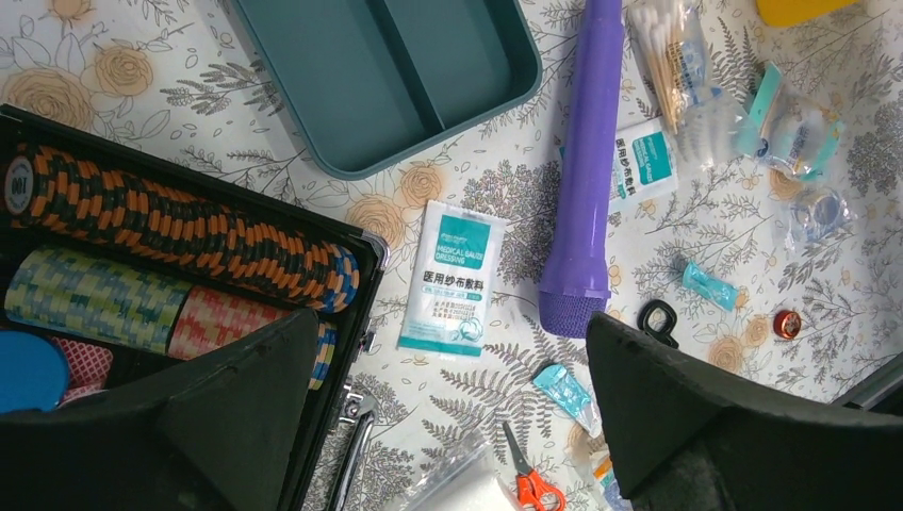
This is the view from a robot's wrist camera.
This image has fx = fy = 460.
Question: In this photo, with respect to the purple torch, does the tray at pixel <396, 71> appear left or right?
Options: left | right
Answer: left

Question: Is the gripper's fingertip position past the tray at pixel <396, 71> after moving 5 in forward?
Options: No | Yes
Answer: No

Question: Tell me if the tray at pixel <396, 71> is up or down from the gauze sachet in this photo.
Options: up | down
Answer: up

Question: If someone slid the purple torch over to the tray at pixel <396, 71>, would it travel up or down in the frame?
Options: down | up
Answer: up

